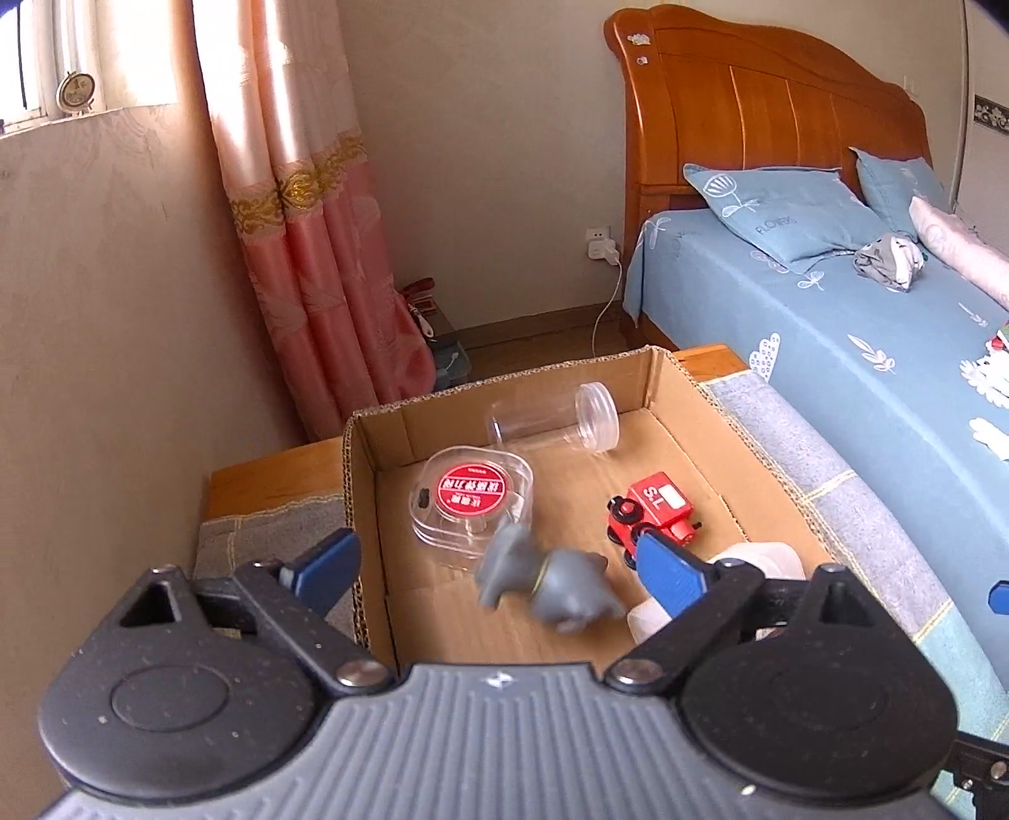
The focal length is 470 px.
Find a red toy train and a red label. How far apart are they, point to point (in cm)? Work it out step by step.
Red toy train: pixel (653, 502), depth ≈ 27.9 cm
Red label: pixel (471, 491), depth ≈ 29.0 cm
Gap in the image plane ≈ 11.3 cm
Depth gap = 29.0 − 27.9 = 1.1 cm
Straight-line distance = √(gap in the image plane² + depth gap²) = √(11.3² + 1.1²) = 11.4 cm
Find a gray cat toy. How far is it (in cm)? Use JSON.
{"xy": [565, 585], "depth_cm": 22.7}
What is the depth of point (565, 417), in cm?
36.5
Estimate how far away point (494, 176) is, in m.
1.169
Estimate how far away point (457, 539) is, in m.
0.270
